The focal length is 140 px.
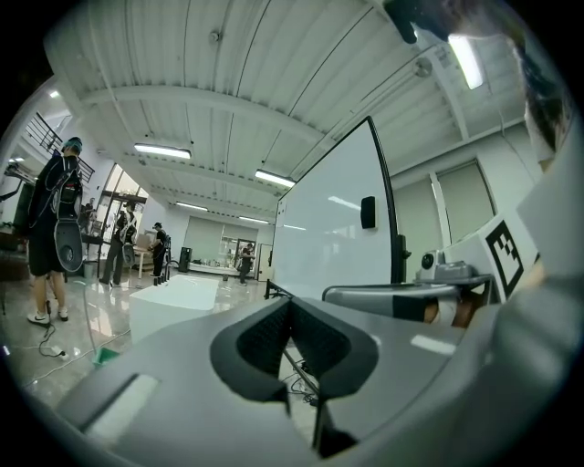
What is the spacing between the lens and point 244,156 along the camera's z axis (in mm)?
2244

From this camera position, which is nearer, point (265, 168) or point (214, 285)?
point (214, 285)

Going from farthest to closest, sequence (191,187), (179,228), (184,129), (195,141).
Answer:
1. (179,228)
2. (191,187)
3. (195,141)
4. (184,129)

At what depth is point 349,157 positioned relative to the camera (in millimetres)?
561

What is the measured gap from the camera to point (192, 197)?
3965 millimetres

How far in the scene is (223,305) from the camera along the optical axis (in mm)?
2418

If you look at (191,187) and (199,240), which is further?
(199,240)

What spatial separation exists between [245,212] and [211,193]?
1273mm

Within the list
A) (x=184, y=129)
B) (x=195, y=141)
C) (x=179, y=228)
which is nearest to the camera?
(x=184, y=129)

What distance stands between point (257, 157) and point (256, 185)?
2.711ft

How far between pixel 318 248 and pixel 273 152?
2.11 m

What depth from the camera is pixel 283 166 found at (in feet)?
8.11

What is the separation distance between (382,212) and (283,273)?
0.81 m

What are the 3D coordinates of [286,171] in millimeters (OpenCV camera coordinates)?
(-108, -1240, 2630)

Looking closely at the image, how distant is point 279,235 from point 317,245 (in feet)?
1.88

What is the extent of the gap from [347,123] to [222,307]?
11.948 ft

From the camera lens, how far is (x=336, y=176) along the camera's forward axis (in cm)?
63.1

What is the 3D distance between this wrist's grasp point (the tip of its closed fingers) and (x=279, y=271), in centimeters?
100.1

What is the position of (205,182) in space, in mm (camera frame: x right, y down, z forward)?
(-2299, -1356, 3220)

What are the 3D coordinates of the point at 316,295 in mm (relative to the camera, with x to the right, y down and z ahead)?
(119, 299, 622)

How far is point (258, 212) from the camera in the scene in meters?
4.67

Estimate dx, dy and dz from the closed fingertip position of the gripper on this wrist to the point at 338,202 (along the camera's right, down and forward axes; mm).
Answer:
(205, -194, 479)

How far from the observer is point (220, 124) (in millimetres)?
1558

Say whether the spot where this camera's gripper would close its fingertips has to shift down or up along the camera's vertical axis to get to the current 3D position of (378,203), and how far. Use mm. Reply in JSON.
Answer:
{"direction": "up", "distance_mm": 150}

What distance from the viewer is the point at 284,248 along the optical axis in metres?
1.07

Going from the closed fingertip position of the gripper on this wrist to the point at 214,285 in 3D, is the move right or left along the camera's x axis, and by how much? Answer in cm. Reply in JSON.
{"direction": "left", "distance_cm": 112.8}

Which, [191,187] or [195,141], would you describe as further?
[191,187]
